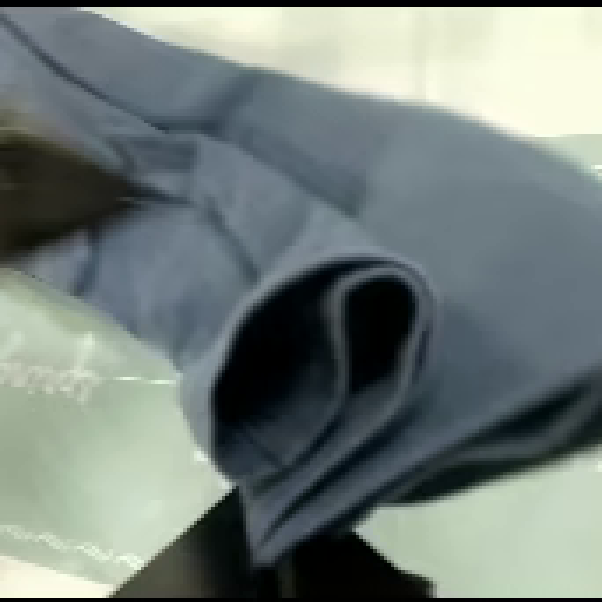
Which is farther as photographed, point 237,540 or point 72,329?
point 72,329

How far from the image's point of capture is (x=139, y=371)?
0.507 meters

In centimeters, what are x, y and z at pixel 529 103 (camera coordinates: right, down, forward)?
(11.1, -9.6, 40.8)

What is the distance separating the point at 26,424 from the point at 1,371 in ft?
0.142

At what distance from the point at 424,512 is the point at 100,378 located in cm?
22.7

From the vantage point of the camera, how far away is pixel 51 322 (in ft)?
1.774

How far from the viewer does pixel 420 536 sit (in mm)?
424

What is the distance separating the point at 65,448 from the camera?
0.531 meters

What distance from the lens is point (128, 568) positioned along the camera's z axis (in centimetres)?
50.6

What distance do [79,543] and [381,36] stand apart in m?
0.367

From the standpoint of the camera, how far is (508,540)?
15.91 inches

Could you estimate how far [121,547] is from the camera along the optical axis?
1.670 ft

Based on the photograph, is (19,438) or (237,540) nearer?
(237,540)

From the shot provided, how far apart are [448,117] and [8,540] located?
405 mm

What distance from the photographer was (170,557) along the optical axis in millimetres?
144

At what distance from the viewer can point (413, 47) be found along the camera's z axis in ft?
1.433

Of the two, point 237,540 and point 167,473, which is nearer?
point 237,540

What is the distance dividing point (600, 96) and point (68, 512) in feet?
1.321

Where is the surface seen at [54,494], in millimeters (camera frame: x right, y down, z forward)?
(-167, 132, 534)

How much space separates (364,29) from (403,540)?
10.91 inches

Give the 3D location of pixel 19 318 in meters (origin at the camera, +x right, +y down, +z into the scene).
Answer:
(-0.196, 0.012, 0.554)
